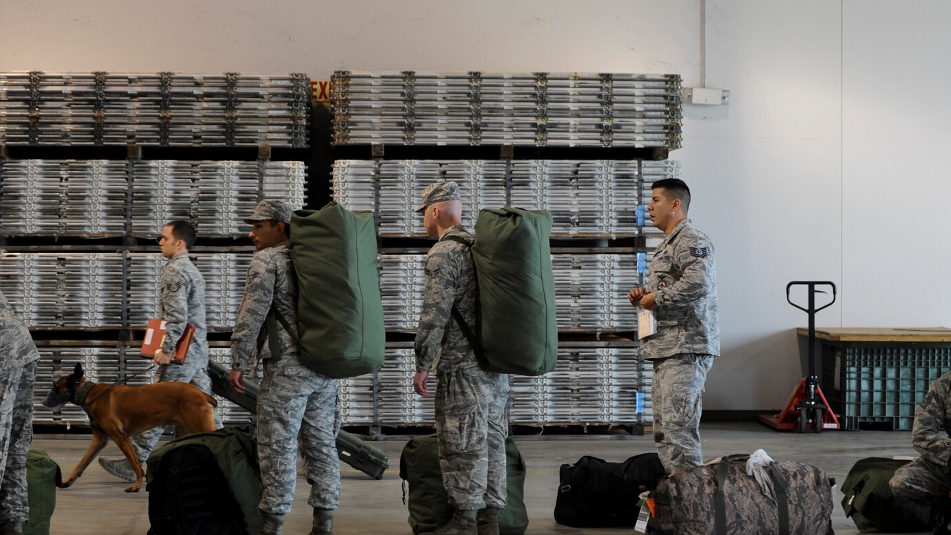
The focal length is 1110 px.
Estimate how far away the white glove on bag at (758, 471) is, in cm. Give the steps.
Edge pixels: (763, 448), (766, 496)
True span: about 27.0 cm
Span in the image = sqrt((766 - 763)^2 + (496 - 448)^2) = 48 px
Distance from the camera = focal length * true span / span in the image = 1110 * 27.0 / 48 = 624.4 cm
